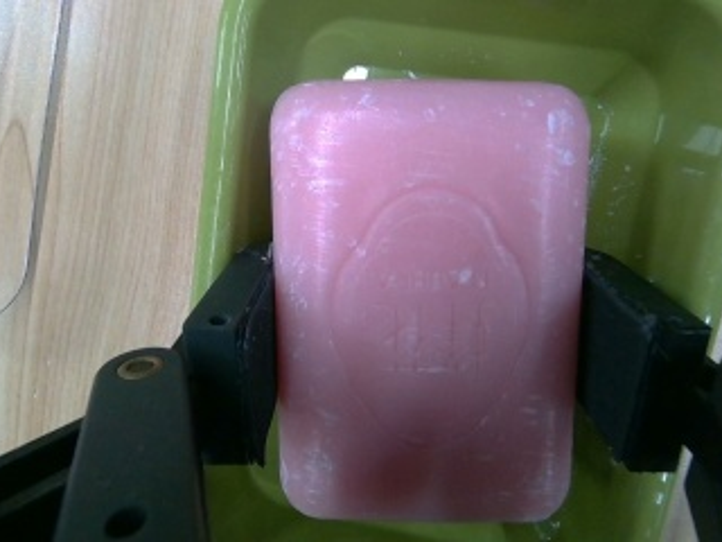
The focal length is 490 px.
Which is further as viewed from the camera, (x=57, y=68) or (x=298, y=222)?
(x=57, y=68)

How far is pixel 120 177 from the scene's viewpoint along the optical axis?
5.04 inches

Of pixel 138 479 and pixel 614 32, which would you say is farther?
pixel 614 32

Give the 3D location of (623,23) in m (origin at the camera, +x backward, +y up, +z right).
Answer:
(-0.085, 0.043, 0.046)

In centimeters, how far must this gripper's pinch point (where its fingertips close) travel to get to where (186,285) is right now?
6.1

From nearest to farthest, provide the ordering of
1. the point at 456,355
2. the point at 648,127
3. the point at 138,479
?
the point at 138,479 → the point at 456,355 → the point at 648,127

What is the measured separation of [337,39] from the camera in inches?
3.82

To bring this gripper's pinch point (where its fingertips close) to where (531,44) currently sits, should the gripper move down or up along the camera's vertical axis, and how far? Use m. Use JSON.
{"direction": "up", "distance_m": 0.047}

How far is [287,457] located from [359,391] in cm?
1.6

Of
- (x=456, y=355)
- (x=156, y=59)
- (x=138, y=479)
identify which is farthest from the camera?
(x=156, y=59)

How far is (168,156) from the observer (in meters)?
0.126

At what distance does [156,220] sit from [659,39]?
0.118 metres

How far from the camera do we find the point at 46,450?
0.066 meters

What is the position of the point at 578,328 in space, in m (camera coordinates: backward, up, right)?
(-0.075, -0.009, 0.034)

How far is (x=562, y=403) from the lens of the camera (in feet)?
0.245

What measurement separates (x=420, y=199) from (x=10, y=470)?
6.4 centimetres

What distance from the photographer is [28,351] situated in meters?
0.138

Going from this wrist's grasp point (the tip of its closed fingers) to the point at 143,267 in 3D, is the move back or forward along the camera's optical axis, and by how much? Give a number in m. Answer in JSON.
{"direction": "forward", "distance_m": 0.019}

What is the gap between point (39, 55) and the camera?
0.415ft

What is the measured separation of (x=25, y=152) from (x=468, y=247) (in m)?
0.125

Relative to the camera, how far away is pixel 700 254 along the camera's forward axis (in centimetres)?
8.2

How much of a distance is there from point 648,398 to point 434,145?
44mm

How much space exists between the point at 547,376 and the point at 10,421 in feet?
0.490

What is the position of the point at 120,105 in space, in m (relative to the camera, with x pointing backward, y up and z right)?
(-0.126, 0.042, -0.061)

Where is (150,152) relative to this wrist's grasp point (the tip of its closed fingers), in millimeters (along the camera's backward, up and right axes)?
(-15, 32, -66)

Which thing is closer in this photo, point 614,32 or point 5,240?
point 614,32

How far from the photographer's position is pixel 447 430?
0.073 meters
